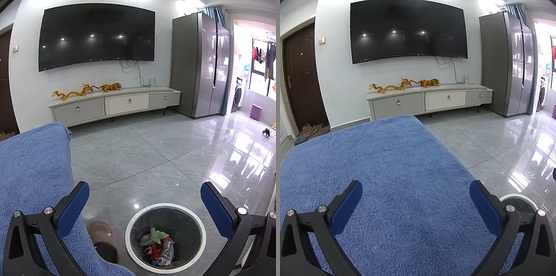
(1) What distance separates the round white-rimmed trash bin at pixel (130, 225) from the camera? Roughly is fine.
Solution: 1 ft.
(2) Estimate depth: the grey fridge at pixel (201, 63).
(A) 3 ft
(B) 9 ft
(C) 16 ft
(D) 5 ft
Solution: (D) 5 ft
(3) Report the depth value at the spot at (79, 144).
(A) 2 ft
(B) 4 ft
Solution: (B) 4 ft
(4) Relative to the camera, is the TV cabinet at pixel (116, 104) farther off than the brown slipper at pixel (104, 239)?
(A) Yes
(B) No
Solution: (A) Yes
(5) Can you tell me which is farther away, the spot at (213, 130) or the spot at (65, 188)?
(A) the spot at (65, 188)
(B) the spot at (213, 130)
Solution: (B) the spot at (213, 130)
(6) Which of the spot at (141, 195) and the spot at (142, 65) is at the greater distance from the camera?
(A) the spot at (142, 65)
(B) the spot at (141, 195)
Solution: (A) the spot at (142, 65)
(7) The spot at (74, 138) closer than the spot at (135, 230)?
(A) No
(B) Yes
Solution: (A) No
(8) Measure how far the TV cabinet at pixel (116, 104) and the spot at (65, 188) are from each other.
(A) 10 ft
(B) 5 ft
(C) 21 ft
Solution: (B) 5 ft
